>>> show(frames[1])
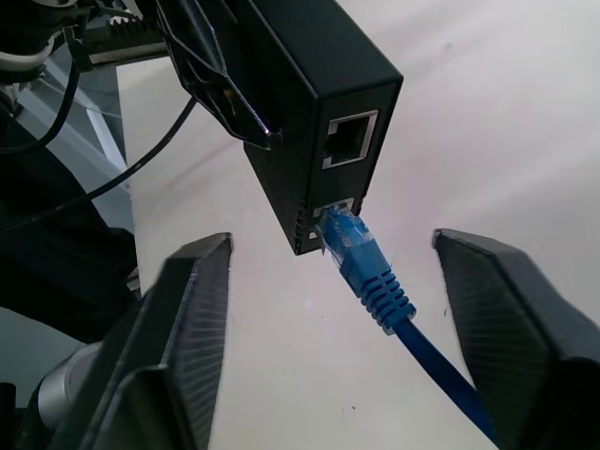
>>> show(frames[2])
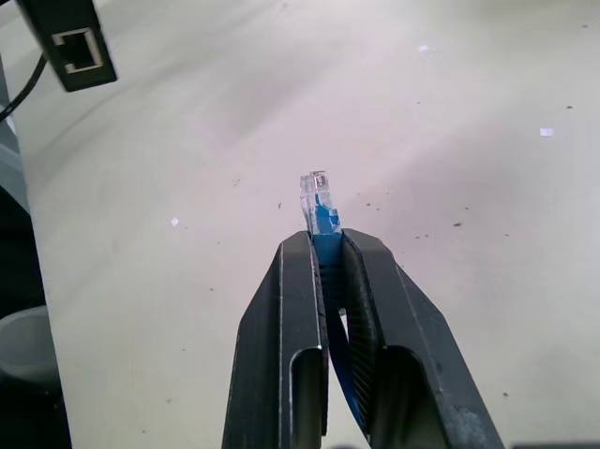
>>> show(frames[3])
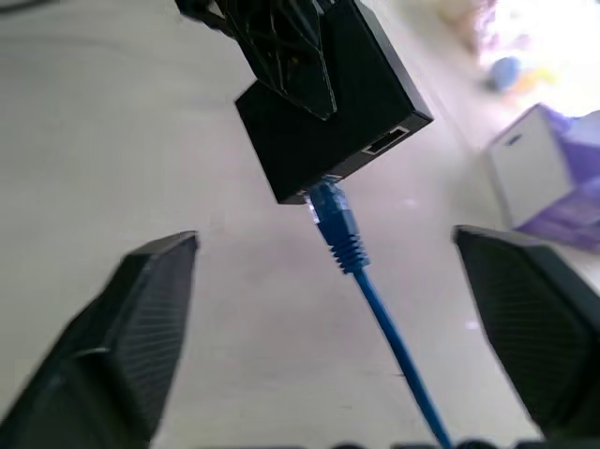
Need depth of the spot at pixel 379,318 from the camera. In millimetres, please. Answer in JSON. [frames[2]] {"answer_mm": 64}
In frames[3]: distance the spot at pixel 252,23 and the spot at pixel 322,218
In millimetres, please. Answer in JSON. {"answer_mm": 74}
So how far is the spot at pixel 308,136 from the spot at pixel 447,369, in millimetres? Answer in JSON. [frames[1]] {"answer_mm": 55}
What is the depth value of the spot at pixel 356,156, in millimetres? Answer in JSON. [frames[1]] {"answer_mm": 96}
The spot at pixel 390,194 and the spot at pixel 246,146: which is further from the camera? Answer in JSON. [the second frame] {"answer": "spot at pixel 246,146"}
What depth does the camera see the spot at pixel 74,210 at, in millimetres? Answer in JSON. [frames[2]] {"answer_mm": 262}
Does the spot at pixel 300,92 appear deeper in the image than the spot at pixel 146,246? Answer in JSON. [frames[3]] {"answer": true}
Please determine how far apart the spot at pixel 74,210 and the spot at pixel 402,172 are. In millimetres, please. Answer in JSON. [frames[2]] {"answer_mm": 225}
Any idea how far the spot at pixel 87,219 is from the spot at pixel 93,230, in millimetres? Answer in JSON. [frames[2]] {"answer_mm": 12}
